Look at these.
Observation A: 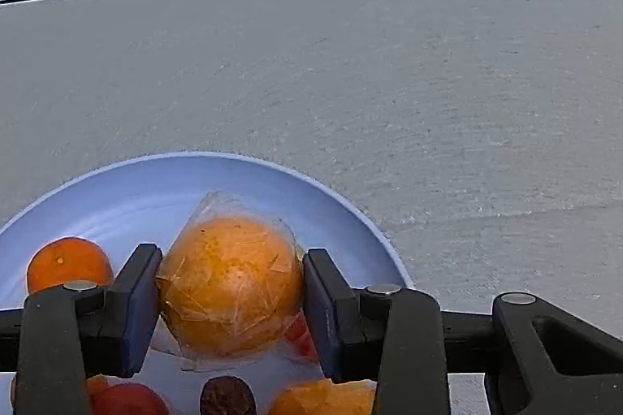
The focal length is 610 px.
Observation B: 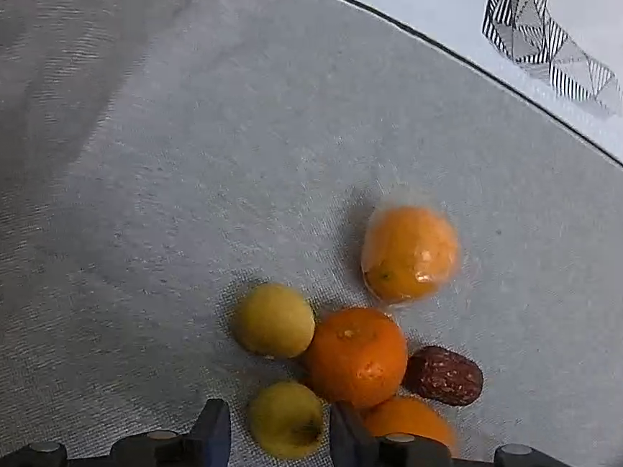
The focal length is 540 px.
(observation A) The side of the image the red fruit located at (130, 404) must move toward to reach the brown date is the right.
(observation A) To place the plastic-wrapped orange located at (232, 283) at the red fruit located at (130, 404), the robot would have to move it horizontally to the left in the image.
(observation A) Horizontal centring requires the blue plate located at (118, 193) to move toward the right.
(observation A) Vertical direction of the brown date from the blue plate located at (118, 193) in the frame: down
